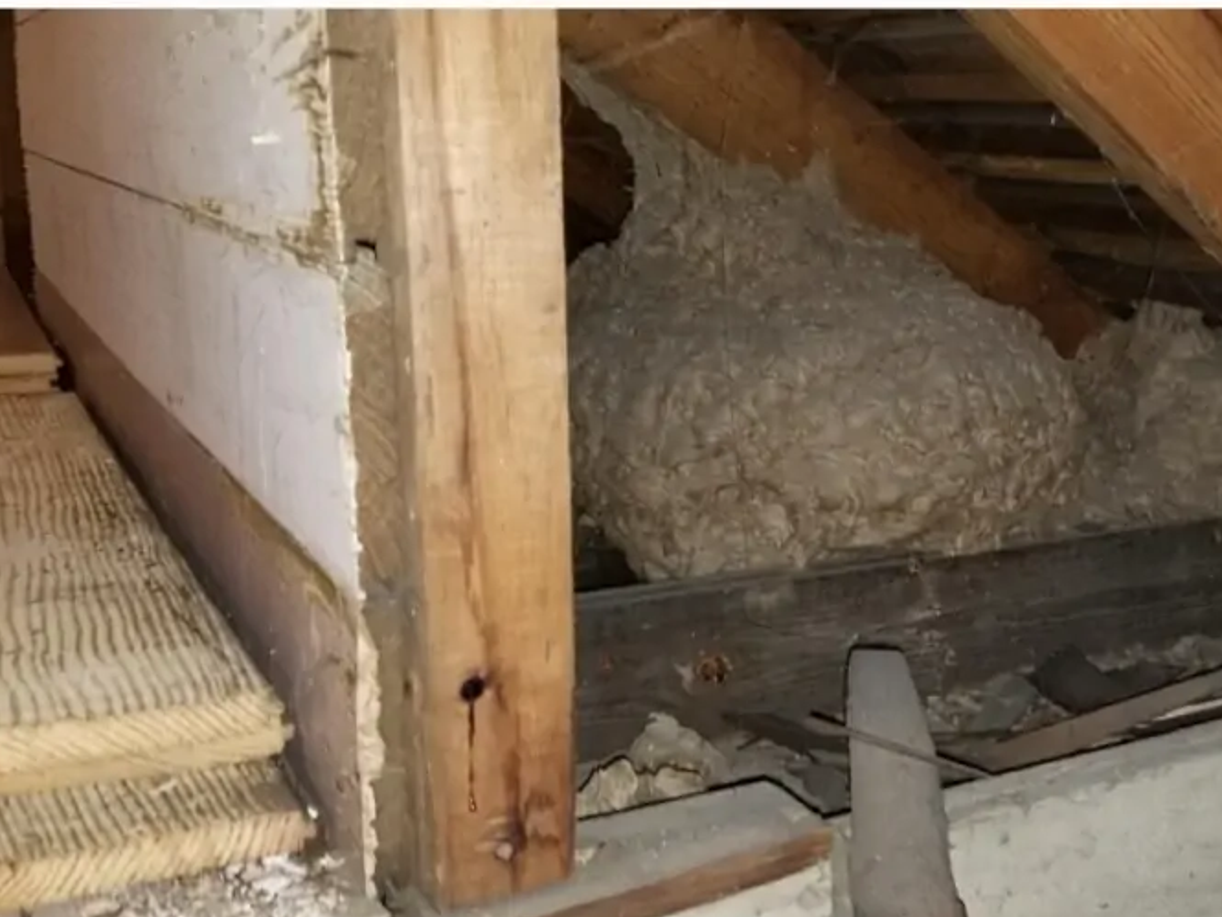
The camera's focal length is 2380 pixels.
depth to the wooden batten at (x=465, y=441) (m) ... 1.47
